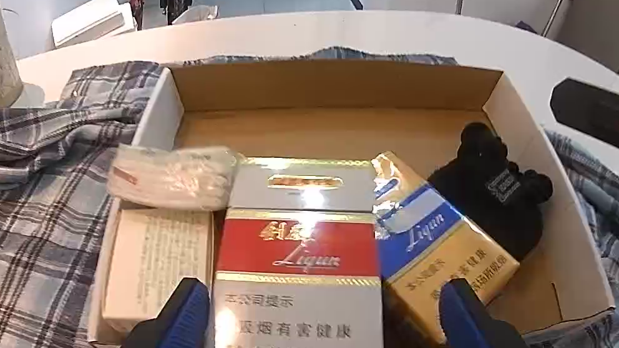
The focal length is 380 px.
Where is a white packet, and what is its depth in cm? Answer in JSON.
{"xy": [170, 173], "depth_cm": 14.5}
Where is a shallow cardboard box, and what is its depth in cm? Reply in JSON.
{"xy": [338, 86], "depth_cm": 25.5}
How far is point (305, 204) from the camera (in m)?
0.147
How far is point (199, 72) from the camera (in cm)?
23.6
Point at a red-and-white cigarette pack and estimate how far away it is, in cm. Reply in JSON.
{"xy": [297, 292], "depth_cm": 12.1}
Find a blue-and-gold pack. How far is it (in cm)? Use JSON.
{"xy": [441, 242], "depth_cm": 15.7}
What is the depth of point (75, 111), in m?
0.243
